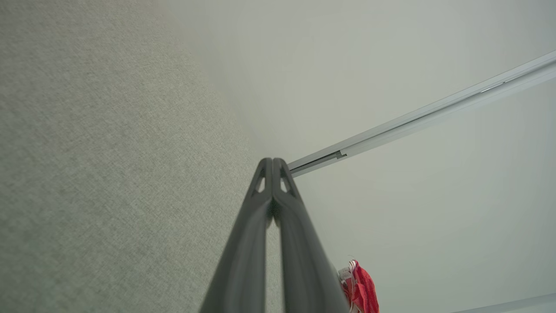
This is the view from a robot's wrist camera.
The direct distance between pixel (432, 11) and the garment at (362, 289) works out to 0.736 metres.
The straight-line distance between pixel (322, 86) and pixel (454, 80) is 0.376 metres.
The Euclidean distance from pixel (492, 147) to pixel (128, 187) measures 0.899 metres.
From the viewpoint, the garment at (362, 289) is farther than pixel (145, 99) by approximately 0.300 metres.
